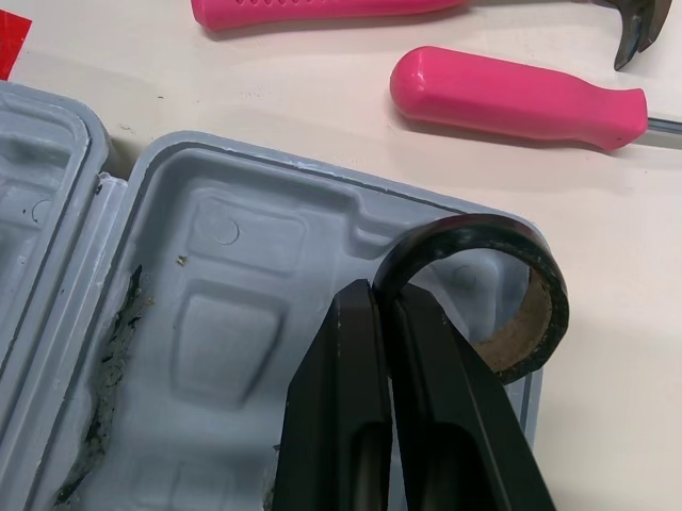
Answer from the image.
the depth at the spot at (x=172, y=181)? No need to be exact. Say it as you would aloud. -> one hundred seventeen millimetres
Measure how far the spot at (x=128, y=325) and the spot at (x=303, y=314) are from each other. No need to be exact. Say it as you would aloud. -> forty-eight millimetres
Compute the depth of the spot at (x=208, y=391) in camera coordinates. No need to be exact. Say it as you would aloud. -> one hundred eighteen millimetres
Compute the norm of the vector from the spot at (x=167, y=76) to the spot at (x=291, y=276). No need to be exact. Say it as you would aloud. -> eighty millimetres
Compute the norm of the vector from the spot at (x=172, y=181) to the spot at (x=208, y=391). No need to be exact. Say it as you would aloud. -> sixty millimetres
Tell me if the spot at (x=303, y=314) is nearer to the camera than 80 millimetres. (Y/N) -> N
